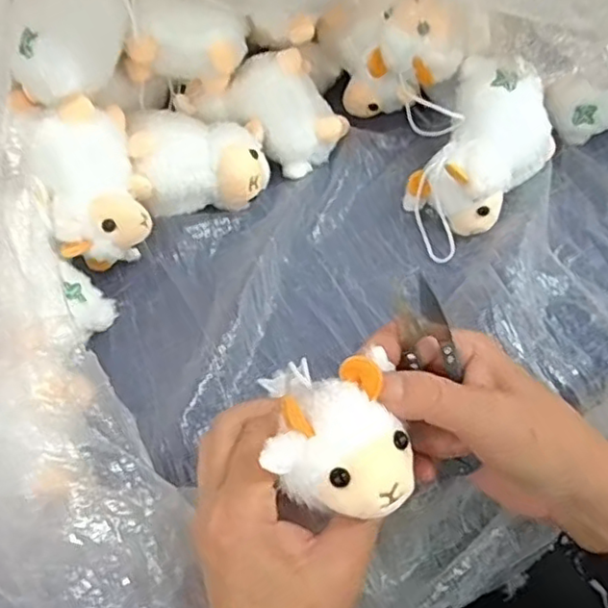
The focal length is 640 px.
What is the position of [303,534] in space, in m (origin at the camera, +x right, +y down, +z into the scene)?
(0.000, 0.096, 0.265)

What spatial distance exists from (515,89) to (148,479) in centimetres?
33.7

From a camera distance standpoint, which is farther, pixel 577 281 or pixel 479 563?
pixel 577 281

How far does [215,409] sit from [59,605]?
12.9cm

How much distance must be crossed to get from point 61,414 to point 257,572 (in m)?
0.127

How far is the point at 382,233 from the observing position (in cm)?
44.6

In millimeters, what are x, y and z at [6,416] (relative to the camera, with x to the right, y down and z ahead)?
(-131, 49, 279)

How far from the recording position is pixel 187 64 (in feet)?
1.401

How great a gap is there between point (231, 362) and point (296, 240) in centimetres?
10.6

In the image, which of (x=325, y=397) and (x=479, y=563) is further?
(x=479, y=563)

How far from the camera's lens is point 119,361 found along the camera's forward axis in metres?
0.394

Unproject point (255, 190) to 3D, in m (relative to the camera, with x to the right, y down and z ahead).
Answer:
(-0.033, -0.078, 0.432)

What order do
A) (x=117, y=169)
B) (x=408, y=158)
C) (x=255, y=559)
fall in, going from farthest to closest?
(x=408, y=158), (x=117, y=169), (x=255, y=559)

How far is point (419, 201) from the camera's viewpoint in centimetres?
44.1

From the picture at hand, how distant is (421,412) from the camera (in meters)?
0.264

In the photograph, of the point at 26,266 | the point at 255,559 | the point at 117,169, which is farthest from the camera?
the point at 117,169

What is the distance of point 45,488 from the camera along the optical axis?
0.288 m

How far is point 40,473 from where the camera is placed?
11.40 inches

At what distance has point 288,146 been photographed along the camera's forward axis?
1.496 feet

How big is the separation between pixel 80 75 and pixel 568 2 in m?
0.290

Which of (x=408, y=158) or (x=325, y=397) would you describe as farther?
(x=408, y=158)

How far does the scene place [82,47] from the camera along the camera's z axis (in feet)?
1.231

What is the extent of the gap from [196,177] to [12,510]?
239 millimetres
